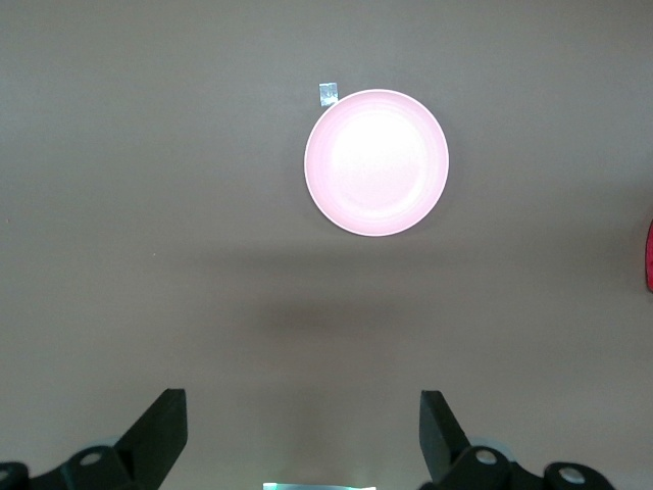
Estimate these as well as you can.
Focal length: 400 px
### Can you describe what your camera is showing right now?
I see a plain grey surface with a round, pale pink plate on it and a small silvery piece at the plate's upper left edge. A red object is cut off at the right edge, and something pale with a greenish edge just shows at the bottom. My two black gripper fingers reach in from the lower corners.

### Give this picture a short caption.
Plate on a grey surface before a gripper

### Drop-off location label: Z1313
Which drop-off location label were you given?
The drop-off location label is Z1313.

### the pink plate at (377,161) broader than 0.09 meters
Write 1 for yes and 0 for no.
1

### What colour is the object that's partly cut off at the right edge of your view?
It's red.

